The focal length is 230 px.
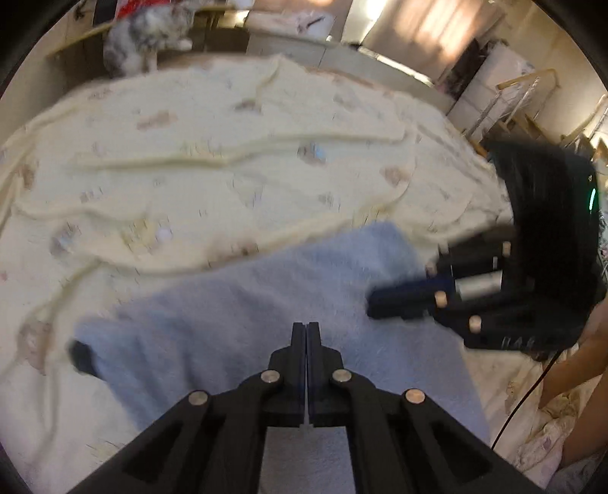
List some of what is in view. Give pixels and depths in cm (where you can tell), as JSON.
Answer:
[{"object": "yellow bear-print cotton sheet", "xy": [189, 151]}, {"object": "pale blue fluffy fleece garment", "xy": [265, 304], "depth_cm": 16.8}]

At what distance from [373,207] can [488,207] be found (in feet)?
1.52

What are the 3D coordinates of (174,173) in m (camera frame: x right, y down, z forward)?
(-0.143, -0.098, 0.213)

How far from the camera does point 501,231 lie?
0.13 m

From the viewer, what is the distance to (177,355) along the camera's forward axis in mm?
131

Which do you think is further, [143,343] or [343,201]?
[343,201]

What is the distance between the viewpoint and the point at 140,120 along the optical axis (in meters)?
0.23

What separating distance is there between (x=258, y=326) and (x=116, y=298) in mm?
119

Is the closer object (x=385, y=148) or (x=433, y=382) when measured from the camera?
(x=433, y=382)

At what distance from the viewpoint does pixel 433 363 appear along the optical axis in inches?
7.39

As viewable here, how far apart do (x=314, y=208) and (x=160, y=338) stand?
8.17 inches

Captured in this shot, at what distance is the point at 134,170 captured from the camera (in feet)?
0.63

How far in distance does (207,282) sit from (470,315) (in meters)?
0.18

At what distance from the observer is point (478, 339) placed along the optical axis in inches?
4.02

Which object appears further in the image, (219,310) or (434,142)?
(434,142)

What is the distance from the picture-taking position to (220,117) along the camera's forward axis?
11.22 inches

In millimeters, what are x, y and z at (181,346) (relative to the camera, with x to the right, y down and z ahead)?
(-84, 56, 135)

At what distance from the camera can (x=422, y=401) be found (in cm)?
6.2
